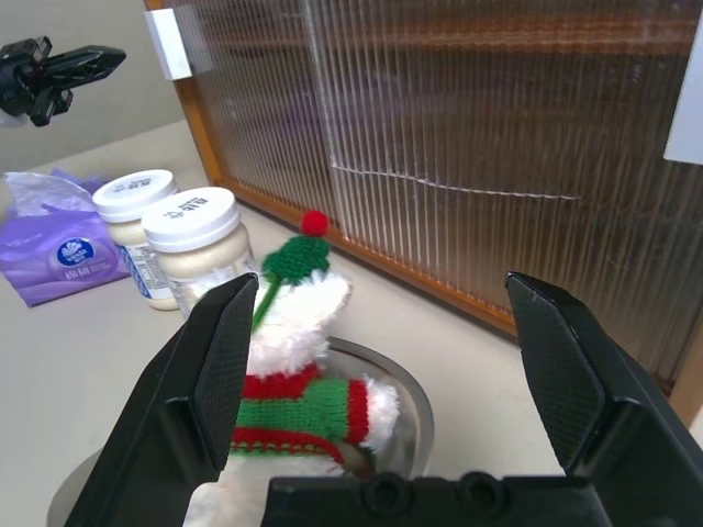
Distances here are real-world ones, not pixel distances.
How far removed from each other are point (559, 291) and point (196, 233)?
20.2 cm

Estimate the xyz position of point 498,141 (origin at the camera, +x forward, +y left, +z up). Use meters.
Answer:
(0.203, -0.072, 0.058)

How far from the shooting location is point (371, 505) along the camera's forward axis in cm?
5.9

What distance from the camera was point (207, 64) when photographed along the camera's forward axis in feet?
1.238

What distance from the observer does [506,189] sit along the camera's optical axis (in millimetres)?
212

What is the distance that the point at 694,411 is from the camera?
19.5 centimetres

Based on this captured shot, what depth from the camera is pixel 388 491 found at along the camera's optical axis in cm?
6.2

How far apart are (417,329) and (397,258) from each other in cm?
5.2

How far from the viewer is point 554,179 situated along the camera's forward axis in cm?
19.2

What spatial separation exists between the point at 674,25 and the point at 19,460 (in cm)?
35.9

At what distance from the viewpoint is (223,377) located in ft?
0.265

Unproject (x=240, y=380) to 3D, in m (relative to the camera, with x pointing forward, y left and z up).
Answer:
(0.092, 0.023, -0.025)

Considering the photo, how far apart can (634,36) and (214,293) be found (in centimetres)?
16.0

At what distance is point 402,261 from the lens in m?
0.304

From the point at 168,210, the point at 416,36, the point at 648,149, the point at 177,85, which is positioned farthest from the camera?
the point at 177,85

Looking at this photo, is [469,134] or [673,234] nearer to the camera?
[673,234]

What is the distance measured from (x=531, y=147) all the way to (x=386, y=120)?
87 mm

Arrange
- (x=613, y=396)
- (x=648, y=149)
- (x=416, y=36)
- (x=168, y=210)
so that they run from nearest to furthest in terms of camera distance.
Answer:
(x=613, y=396)
(x=648, y=149)
(x=416, y=36)
(x=168, y=210)

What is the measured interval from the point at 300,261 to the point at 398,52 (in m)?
0.120

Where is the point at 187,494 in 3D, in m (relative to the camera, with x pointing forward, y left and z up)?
(0.073, 0.027, -0.039)

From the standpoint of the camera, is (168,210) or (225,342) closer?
(225,342)

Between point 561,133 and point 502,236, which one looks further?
point 502,236

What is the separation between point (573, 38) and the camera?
16.0 centimetres
